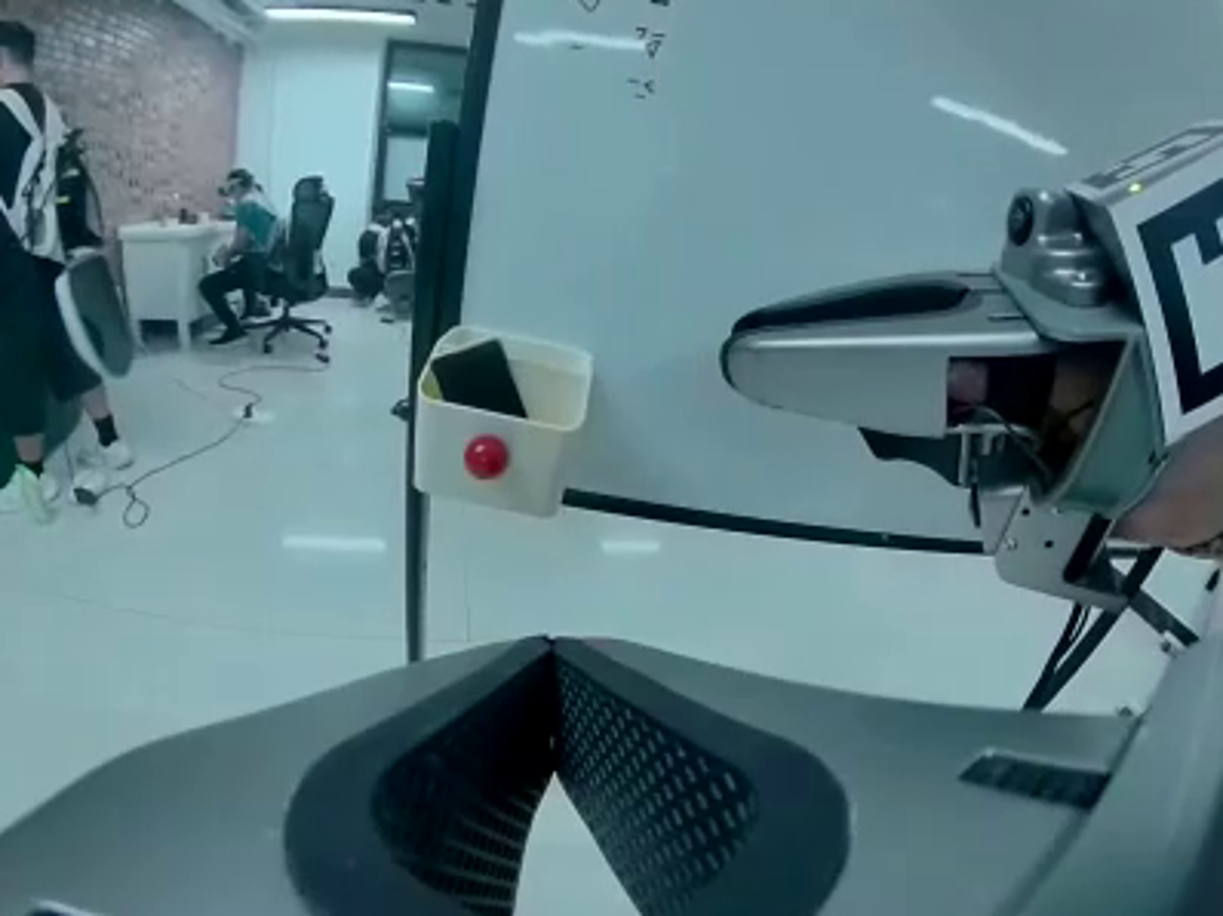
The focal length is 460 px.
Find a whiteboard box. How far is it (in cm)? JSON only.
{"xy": [551, 373], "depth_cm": 39.0}
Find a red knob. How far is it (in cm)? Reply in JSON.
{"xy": [483, 456], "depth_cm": 30.5}
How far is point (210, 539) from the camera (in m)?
1.309
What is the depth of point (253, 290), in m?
2.980
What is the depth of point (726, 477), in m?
0.427
